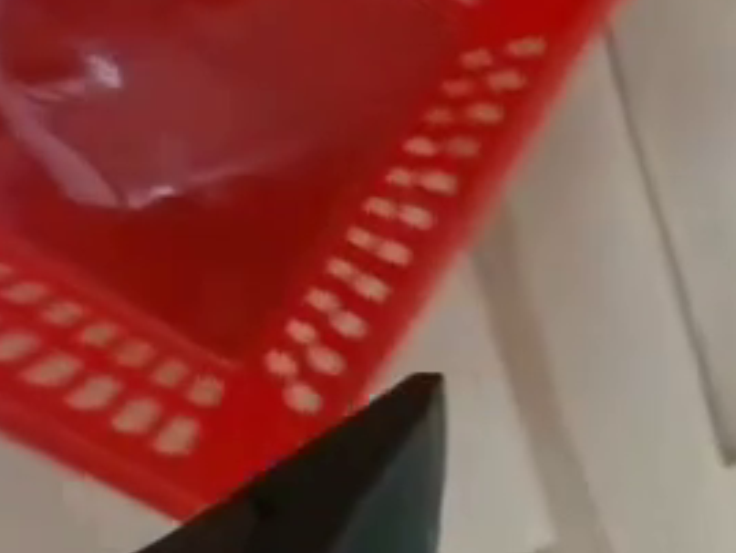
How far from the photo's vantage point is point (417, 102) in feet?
0.618

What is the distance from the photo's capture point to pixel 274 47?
187 mm

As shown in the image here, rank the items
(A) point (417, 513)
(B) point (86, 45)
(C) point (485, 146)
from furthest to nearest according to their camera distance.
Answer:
(B) point (86, 45) → (C) point (485, 146) → (A) point (417, 513)

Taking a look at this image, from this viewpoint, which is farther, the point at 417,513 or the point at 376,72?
the point at 376,72

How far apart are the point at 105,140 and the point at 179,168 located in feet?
0.047

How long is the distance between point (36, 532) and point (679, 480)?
135mm

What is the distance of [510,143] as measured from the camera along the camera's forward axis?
137 millimetres

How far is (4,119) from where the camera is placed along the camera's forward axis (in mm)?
185

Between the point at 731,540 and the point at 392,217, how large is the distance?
0.116 metres

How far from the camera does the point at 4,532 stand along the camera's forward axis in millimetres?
189

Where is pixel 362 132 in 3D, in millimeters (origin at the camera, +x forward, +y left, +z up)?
(188, 0, 30)

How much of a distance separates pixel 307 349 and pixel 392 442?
78 mm

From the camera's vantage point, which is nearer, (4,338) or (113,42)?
(4,338)

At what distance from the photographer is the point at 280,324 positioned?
0.610 feet

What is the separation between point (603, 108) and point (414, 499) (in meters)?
0.130

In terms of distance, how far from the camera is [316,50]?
18.8 centimetres

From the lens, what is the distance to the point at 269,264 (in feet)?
0.616

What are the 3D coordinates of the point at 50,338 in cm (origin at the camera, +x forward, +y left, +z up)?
(15.8, 5.0, -1.0)

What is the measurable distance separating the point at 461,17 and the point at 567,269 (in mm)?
59

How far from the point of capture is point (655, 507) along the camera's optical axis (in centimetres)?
19.9

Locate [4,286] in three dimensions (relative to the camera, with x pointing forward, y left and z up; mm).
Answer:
(169, 60, -2)

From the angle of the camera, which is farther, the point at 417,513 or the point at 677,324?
the point at 677,324

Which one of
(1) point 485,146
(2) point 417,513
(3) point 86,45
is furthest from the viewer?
(3) point 86,45
